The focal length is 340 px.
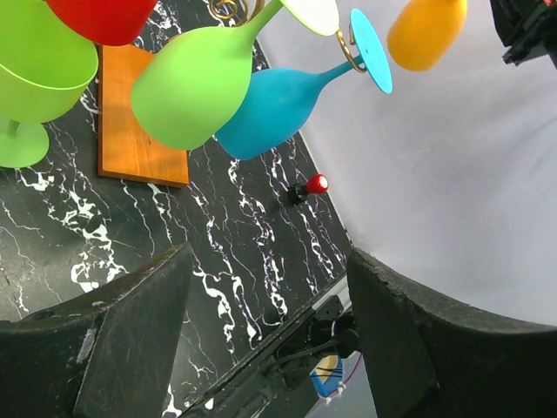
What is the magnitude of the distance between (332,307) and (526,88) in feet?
1.603

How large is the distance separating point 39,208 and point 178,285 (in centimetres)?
33.3

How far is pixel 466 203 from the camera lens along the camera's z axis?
641 mm

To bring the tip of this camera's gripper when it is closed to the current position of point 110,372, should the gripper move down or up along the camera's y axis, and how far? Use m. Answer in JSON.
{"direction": "down", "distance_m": 0.018}

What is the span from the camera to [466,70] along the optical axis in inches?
22.65

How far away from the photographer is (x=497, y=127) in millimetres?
571

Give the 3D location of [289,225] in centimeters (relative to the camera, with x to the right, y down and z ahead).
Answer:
(3.3, 2.8, 64.9)

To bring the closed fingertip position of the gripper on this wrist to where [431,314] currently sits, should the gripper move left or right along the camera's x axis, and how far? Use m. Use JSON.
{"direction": "right", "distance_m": 0.037}

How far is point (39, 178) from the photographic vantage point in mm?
384

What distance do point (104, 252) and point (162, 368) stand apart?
340 millimetres

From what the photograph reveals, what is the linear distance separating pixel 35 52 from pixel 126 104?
16.0 centimetres

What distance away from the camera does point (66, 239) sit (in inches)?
15.11

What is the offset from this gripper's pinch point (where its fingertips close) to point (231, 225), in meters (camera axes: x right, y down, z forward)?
(-0.065, 0.004, 0.405)

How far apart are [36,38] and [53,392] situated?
34.4cm

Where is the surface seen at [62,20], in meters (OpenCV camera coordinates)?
(-0.171, -0.155, 0.274)

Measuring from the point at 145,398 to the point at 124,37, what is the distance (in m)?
0.300

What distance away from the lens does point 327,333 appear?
0.555m

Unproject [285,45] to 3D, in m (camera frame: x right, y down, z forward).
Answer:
(0.030, -0.384, 0.788)

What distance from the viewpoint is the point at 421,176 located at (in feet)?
2.213

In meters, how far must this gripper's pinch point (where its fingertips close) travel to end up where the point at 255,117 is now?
0.211

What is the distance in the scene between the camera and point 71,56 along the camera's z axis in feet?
1.000

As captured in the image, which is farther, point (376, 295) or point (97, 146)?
point (97, 146)

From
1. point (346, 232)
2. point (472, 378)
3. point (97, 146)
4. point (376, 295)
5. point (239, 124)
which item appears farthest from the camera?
point (346, 232)

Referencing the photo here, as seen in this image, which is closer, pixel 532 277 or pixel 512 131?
pixel 512 131

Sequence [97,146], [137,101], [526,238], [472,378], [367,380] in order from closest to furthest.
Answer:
[472,378] → [137,101] → [97,146] → [526,238] → [367,380]

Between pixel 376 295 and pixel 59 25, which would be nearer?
pixel 376 295

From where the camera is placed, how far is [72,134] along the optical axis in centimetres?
42.5
